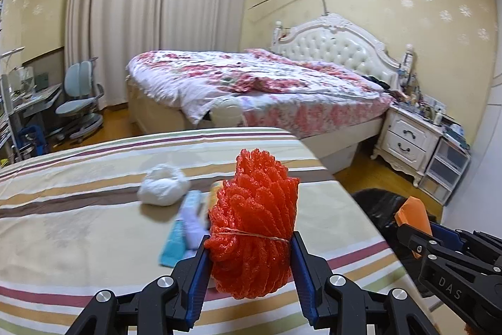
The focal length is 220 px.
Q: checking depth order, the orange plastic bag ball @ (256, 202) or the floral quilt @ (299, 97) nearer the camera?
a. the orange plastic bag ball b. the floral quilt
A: a
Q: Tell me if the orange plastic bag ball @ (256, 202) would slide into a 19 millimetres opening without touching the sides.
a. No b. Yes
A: a
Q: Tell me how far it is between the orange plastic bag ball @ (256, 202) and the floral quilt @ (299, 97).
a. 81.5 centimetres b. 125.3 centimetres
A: a
